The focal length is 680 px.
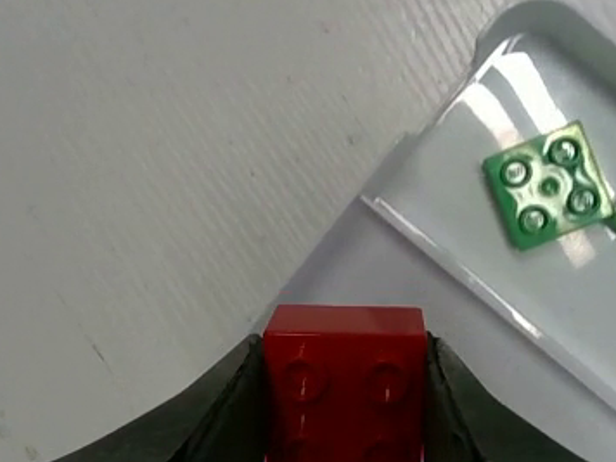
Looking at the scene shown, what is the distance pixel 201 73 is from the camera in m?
0.26

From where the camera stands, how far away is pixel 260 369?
13.0 centimetres

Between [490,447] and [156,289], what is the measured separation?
19.8 cm

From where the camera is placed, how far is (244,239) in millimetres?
254

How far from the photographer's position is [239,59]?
0.25 metres

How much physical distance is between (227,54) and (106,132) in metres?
0.06

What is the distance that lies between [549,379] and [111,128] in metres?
0.18

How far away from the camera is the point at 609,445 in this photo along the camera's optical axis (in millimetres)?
220

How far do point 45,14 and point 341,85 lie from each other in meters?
0.12

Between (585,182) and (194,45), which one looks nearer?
(585,182)

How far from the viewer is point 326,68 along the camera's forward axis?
9.59 inches

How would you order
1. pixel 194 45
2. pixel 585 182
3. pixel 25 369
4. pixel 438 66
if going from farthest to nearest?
pixel 25 369 > pixel 194 45 > pixel 438 66 > pixel 585 182

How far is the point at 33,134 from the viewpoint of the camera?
273mm

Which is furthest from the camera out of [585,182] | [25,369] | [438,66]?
[25,369]

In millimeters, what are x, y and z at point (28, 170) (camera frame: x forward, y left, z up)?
(274, 107, 23)

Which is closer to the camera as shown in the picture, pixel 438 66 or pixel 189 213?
pixel 438 66

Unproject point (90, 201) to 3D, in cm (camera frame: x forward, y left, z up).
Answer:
(26.8, 8.2, 1.1)

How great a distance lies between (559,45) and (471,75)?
3.0 centimetres

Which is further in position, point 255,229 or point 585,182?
point 255,229

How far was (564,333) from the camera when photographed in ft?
0.73

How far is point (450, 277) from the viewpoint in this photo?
23.2 centimetres

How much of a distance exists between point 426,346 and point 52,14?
0.682ft

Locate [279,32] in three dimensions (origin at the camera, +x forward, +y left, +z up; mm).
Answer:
(247, 10, 70)
